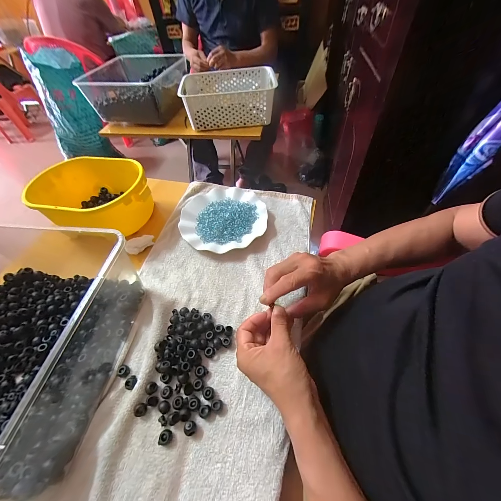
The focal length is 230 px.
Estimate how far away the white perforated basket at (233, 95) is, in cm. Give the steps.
Edges: (176, 93), (277, 85)
True span ~ 35.1 cm
Span in pixels = sqrt((277 - 176)**2 + (93 - 85)**2) = 101 px
Distance from the camera = focal length * true span / span in pixels = 230 * 35.1 / 101 = 79.9 cm
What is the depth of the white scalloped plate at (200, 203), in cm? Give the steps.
Edges: (179, 220), (267, 220)
True span ~ 19.1 cm
Span in pixels = 267 - 179 = 88 px
Distance from the camera = focal length * true span / span in pixels = 230 * 19.1 / 88 = 49.9 cm
